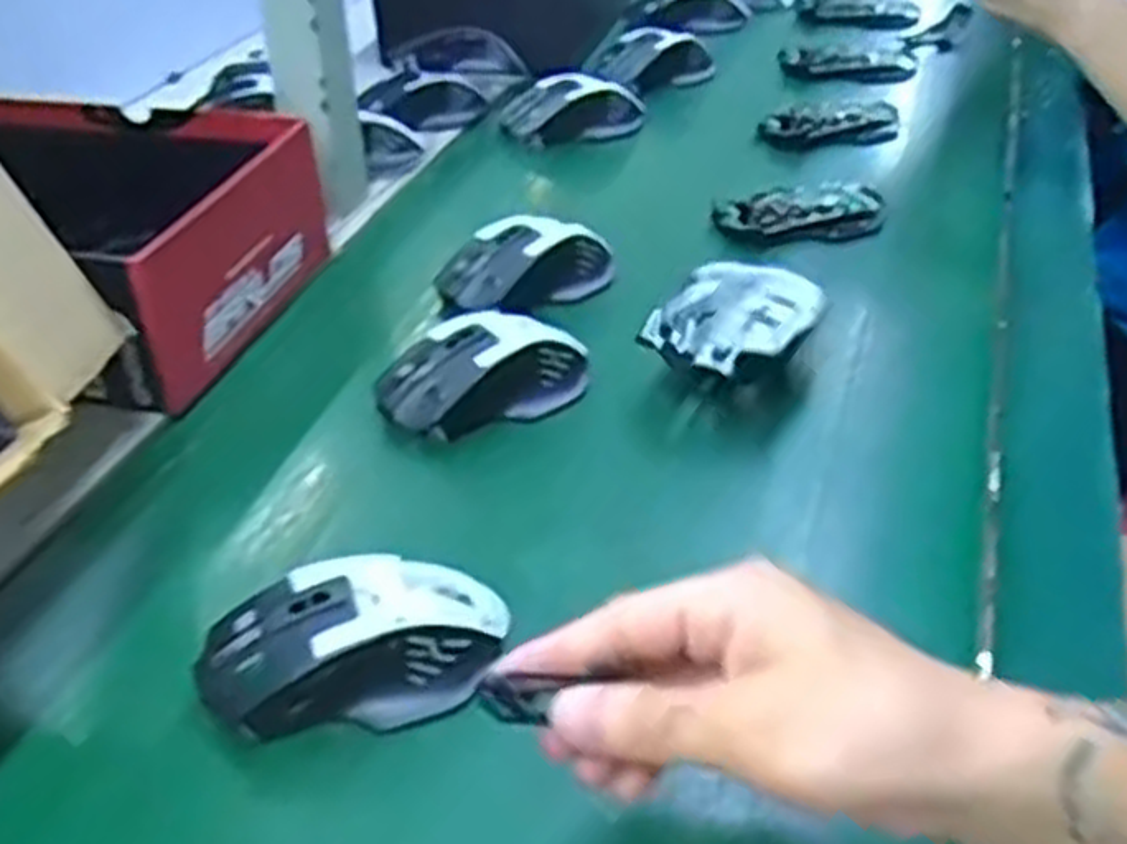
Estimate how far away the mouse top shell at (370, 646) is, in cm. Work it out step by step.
Endpoints: (202, 652), (506, 636)
Physical size ≈ 11.5 cm
Size in the image = sqrt((506 - 202)^2 + (652 - 636)^2) = 304 px
Focal length ≈ 1170 px
Distance from the camera = focal length * physical size / size in the image = 1170 * 11.5 / 304 = 44.3 cm
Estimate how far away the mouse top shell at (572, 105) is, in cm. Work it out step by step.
Endpoints: (499, 119), (645, 105)
Physical size ≈ 11.1 cm
Size in the image = sqrt((645 - 499)^2 + (119 - 105)^2) = 147 px
Distance from the camera = focal length * physical size / size in the image = 1170 * 11.1 / 147 = 88.3 cm
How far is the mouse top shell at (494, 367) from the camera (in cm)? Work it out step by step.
Endpoints: (374, 397), (585, 347)
Physical size ≈ 11.0 cm
Size in the image = sqrt((585 - 374)^2 + (397 - 347)^2) = 217 px
Distance from the camera = focal length * physical size / size in the image = 1170 * 11.0 / 217 = 59.3 cm
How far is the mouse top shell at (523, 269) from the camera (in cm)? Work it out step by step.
Endpoints: (435, 278), (613, 278)
Physical size ≈ 10.4 cm
Size in the image = 613 - 435 = 178 px
Distance from the camera = focal length * physical size / size in the image = 1170 * 10.4 / 178 = 68.4 cm
